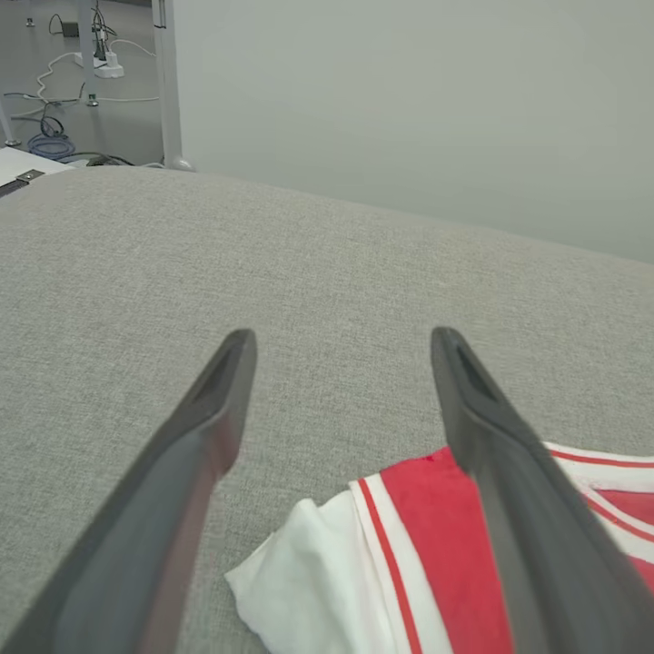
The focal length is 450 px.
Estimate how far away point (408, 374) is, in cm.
26.0
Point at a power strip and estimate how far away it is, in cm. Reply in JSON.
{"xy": [110, 69], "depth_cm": 161.5}
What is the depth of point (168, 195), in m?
0.387
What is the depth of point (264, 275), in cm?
31.0
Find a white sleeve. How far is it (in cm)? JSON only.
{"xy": [303, 584], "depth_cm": 16.5}
